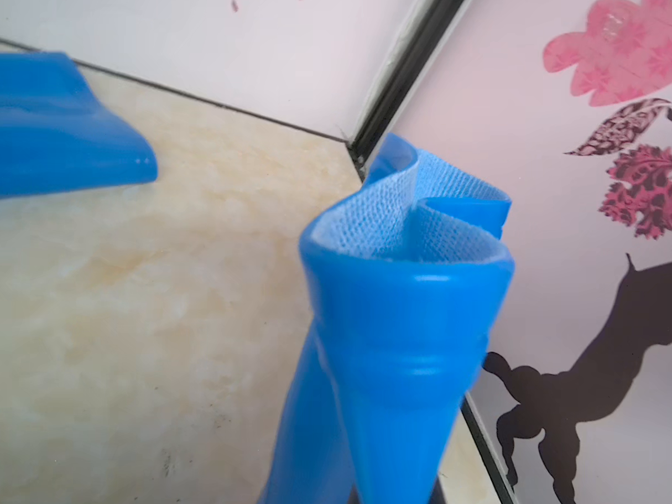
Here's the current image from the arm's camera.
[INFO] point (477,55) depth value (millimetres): 543
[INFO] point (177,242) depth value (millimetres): 388
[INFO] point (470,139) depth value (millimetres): 539
